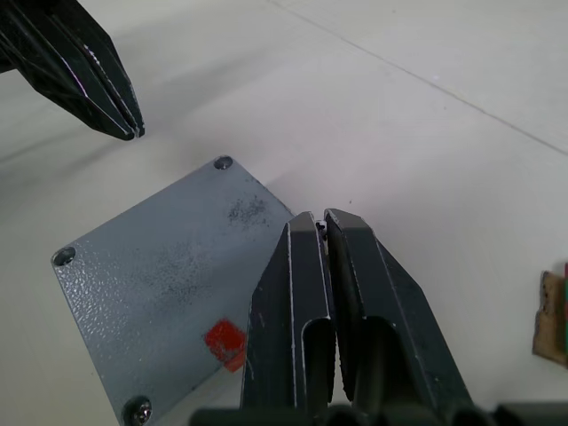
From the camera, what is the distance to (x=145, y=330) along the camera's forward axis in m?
0.10

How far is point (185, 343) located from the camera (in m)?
0.10

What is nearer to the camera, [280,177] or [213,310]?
[213,310]

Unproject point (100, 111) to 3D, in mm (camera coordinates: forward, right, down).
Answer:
(129, -69, -38)

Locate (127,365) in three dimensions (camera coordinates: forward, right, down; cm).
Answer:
(9.7, -4.4, 4.4)

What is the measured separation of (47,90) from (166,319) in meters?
0.10

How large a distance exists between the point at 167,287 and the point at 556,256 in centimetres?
18.0

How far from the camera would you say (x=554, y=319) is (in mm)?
146

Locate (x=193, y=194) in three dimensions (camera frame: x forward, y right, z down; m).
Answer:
(0.137, -0.036, -0.006)

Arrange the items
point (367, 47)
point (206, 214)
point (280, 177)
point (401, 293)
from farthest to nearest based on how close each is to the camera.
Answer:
point (367, 47) → point (280, 177) → point (206, 214) → point (401, 293)

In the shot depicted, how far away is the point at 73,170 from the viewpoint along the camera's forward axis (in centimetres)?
23.6

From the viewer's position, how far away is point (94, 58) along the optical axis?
127 millimetres

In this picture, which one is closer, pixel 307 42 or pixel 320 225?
pixel 320 225

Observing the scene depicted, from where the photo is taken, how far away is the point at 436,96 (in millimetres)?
254

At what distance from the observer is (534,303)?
0.15 metres

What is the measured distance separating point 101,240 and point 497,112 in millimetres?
256

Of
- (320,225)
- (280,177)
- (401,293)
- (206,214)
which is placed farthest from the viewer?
(280,177)

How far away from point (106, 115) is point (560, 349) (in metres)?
0.20

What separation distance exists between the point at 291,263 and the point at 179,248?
6.4cm

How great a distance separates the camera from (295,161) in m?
0.22

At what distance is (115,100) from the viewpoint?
13.3cm

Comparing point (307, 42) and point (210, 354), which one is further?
point (307, 42)

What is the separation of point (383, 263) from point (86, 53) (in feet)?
0.42
